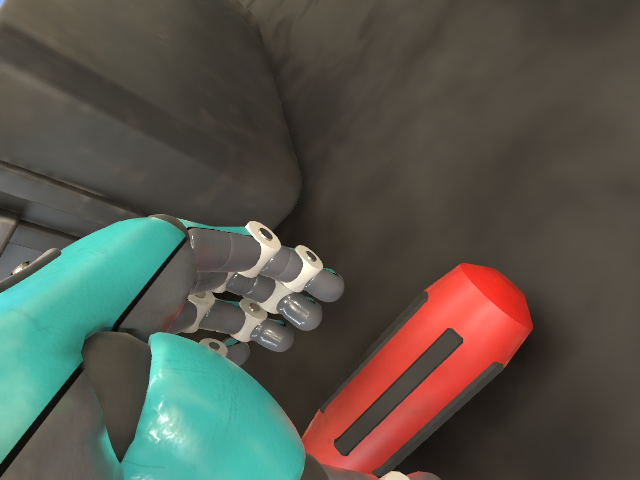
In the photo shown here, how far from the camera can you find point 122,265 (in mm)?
67

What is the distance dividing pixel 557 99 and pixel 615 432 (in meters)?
0.087

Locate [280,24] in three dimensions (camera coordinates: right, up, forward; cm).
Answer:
(-2.5, 13.6, 28.9)

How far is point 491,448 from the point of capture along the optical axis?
11.2cm

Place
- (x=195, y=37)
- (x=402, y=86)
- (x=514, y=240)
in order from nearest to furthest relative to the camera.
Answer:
(x=514, y=240) → (x=402, y=86) → (x=195, y=37)

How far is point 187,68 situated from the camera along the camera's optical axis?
7.55 inches

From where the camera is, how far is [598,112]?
0.119m

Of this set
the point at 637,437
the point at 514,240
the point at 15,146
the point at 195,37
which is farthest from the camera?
the point at 195,37

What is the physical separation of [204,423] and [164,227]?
1.57 inches

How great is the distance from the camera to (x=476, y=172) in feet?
0.464

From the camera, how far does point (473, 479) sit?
0.113 meters

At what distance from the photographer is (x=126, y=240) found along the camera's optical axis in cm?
7.3

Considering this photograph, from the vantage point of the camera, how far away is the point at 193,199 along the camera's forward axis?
0.187 meters

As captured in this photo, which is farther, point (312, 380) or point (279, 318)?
point (279, 318)

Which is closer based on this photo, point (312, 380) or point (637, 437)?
point (637, 437)

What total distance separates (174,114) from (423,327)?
0.382 ft

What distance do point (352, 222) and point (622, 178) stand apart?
0.091m

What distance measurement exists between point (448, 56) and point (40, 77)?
0.135 meters

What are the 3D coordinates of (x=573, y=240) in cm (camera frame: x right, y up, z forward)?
(6.3, 0.0, 11.3)

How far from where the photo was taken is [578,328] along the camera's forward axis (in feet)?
0.348

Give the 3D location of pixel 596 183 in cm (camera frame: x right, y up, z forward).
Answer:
(6.9, 1.4, 11.4)

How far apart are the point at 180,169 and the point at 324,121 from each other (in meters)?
0.075

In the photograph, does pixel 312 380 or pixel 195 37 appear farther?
pixel 195 37
